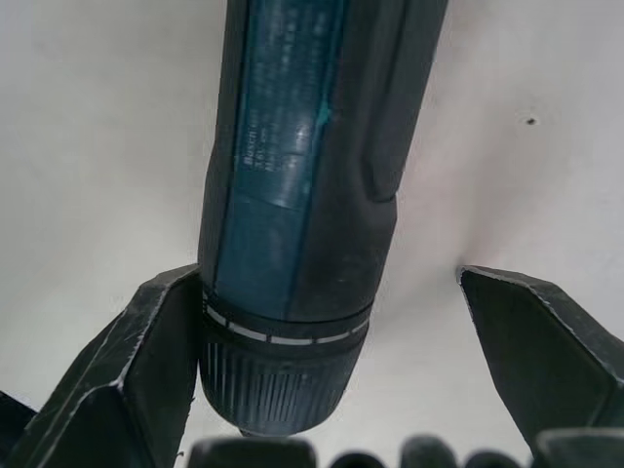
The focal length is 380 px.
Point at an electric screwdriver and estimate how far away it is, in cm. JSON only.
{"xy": [324, 77], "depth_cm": 5.6}
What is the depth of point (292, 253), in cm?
6.6
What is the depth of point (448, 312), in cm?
10.3
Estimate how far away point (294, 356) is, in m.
0.074
